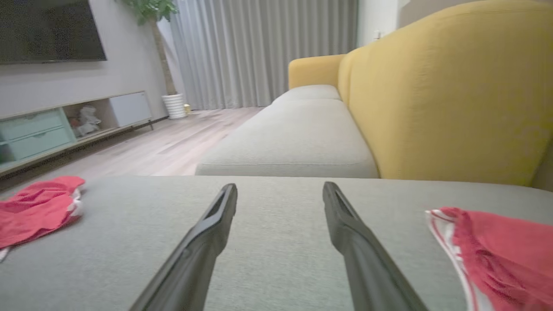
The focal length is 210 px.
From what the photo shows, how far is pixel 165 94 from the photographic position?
3.321 meters

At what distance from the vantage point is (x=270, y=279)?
21.3cm

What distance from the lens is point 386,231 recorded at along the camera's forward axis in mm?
258

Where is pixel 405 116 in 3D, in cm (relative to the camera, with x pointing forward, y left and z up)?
(46.2, -28.3, 12.3)

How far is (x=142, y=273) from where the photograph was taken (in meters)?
0.236

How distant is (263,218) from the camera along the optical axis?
0.986 feet

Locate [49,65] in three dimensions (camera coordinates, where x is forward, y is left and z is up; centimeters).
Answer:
(186.9, 213.7, 100.8)

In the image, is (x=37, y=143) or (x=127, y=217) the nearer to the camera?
(x=127, y=217)

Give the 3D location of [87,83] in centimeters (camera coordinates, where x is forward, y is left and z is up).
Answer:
(222.5, 205.2, 96.8)

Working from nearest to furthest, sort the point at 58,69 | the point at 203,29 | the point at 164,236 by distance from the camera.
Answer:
1. the point at 164,236
2. the point at 58,69
3. the point at 203,29

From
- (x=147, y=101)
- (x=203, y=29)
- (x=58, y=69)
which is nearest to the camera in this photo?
(x=58, y=69)

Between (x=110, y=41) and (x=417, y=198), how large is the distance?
11.295ft

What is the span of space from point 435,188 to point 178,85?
4184mm

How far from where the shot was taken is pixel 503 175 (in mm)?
439

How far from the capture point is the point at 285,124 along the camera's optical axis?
2.756 ft

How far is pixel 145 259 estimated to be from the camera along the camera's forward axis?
252mm

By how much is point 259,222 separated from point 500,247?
251 millimetres

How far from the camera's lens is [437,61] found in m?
0.392

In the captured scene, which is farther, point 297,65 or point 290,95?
point 297,65

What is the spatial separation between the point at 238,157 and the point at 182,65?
3919mm

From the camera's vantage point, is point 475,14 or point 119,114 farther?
point 119,114

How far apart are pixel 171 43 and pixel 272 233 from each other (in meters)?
4.310

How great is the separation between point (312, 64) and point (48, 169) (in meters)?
2.829
